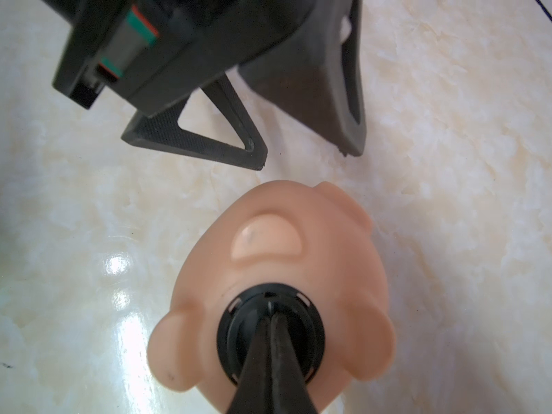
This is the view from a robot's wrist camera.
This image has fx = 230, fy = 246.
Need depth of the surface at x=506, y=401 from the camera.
19.5 centimetres

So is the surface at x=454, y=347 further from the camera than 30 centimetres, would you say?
no

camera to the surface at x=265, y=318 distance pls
9.0 centimetres

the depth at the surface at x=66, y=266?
17.0 centimetres

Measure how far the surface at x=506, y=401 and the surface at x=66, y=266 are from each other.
35.7 centimetres

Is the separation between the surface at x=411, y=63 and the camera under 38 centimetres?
yes

